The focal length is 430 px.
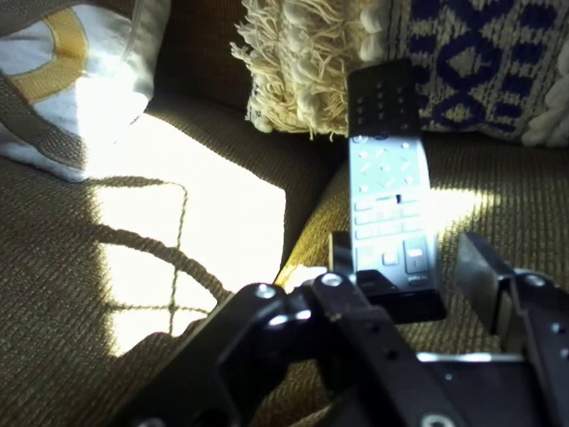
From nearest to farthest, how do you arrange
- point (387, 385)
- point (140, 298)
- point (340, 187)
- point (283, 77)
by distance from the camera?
point (387, 385)
point (140, 298)
point (283, 77)
point (340, 187)

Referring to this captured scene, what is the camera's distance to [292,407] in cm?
18.9

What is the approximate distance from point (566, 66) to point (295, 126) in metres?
0.187

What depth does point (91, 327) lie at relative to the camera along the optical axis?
0.742 ft

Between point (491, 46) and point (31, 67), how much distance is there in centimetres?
29.1

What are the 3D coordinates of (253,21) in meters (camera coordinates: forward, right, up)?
(0.321, -0.022, 0.140)

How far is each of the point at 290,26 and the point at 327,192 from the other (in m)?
0.132

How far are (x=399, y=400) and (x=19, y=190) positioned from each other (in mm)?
275

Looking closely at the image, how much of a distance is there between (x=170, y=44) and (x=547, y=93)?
31.0 cm

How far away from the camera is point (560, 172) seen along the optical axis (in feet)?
0.806

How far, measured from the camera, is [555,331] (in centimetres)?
9.1

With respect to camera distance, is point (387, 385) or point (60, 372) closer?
point (387, 385)

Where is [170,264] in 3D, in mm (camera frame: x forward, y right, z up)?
(261, -66, -30)

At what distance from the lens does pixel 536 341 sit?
0.088m

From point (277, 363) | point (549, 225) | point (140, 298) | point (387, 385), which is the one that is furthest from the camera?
point (140, 298)

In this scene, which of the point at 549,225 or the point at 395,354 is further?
the point at 549,225

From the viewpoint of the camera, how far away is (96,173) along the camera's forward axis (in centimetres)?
29.7

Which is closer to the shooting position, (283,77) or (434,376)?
(434,376)

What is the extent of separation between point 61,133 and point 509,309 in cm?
28.3

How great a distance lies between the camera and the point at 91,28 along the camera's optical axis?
317mm

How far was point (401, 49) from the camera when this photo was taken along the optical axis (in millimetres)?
280

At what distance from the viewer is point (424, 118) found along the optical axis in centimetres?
30.9

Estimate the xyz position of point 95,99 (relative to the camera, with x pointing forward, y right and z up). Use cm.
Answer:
(31.3, -12.9, 7.8)
